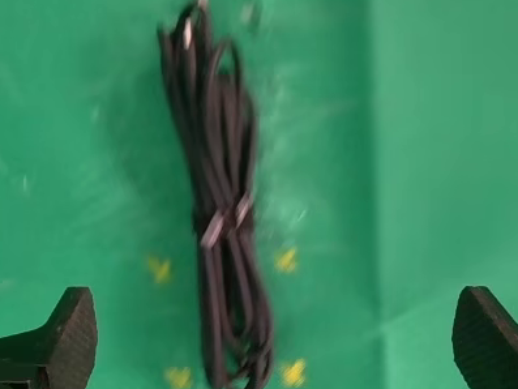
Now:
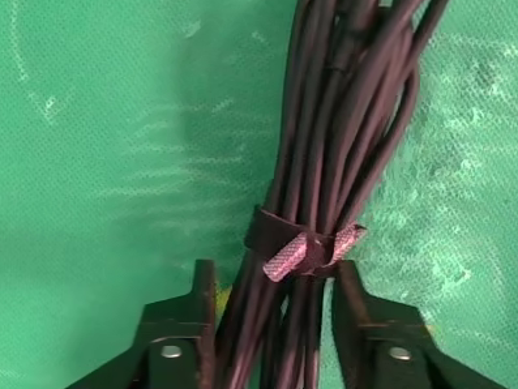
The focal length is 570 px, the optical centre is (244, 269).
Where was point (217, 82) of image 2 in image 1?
[117, 141]
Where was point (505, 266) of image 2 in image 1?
[326, 199]
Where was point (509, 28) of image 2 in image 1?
[274, 58]
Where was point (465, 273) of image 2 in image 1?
[302, 210]
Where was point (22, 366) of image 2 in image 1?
hidden
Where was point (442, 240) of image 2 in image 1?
[281, 195]
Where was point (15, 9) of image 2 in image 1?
out of view
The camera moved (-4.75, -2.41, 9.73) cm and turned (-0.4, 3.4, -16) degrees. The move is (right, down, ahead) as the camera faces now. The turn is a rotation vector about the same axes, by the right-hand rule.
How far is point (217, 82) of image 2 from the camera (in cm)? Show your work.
Same point in image 1: (117, 141)
Lens distortion: small
Without the rotation = (117, 141) rotated by (0.4, -3.4, 16) degrees = (123, 100)
Parallax in x = 123 - 217 = -94 px
Pixels from centre = 123 - 244 = -121 px
Depth = (focal length * move right - pixels from centre * move ahead) / parallax = (570 * (-4.75) - (-121) * 9.73) / (-94) = (-2707.5 - (-1177.33)) / (-94) = -1530.17 / (-94) = 16.3 cm
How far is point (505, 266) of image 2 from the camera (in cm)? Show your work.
Same point in image 1: (326, 199)
Lens distortion: small
Without the rotation = (326, 199) rotated by (0.4, -3.4, 16) degrees = (309, 216)
Parallax in x = 309 - 505 = -196 px
Pixels from centre = 309 - 244 = 65 px
Depth = (focal length * move right - pixels from centre * move ahead) / parallax = (570 * (-4.75) - 65 * 9.73) / (-196) = (-2707.5 - 632.45) / (-196) = -3339.95 / (-196) = 17.0 cm
